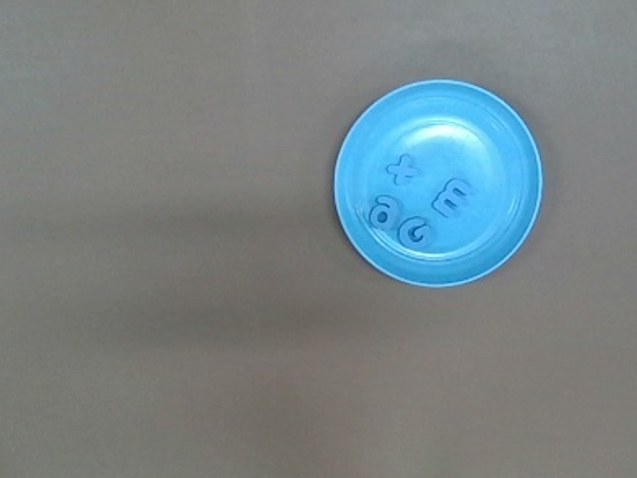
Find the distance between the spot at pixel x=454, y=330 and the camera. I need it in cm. 64.4 cm.
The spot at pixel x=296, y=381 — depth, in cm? 67.8 cm.
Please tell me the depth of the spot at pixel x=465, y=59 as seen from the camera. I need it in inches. 23.0 in.
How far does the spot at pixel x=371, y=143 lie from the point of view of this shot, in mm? 602 mm.
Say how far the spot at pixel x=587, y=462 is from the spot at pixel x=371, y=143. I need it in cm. 42.1 cm.
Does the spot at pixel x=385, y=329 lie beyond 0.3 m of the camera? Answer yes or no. Yes.
